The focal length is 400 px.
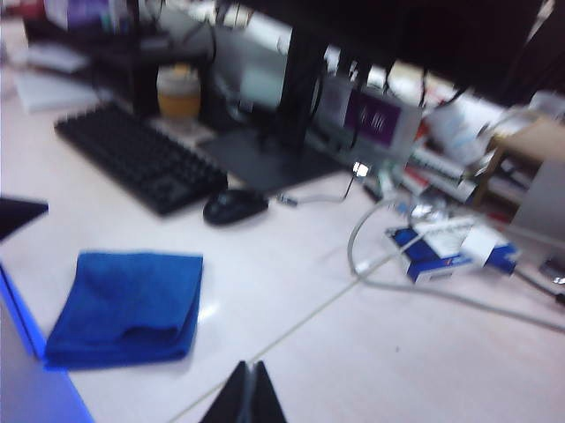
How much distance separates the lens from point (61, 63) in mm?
965

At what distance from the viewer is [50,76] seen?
3.337 ft

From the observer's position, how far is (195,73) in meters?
0.82

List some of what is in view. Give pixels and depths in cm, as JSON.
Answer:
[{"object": "rag", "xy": [129, 305], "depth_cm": 45.1}]

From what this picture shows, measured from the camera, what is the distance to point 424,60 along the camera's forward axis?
0.74 meters

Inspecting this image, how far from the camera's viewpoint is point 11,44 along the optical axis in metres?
1.17

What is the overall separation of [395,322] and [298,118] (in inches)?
17.33

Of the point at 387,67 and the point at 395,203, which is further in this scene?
the point at 395,203

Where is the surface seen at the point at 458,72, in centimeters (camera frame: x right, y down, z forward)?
(30.1, -24.3, 71.1)

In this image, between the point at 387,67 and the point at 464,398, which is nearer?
the point at 464,398

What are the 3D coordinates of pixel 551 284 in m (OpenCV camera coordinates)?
(0.392, 0.110, 0.599)

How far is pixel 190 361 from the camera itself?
43.2 centimetres

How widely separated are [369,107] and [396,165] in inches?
4.69

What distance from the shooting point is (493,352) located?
486 mm

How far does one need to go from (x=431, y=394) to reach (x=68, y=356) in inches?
15.00

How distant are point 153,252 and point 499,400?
441mm

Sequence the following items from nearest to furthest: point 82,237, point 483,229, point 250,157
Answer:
point 82,237
point 483,229
point 250,157

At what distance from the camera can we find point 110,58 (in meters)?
0.84
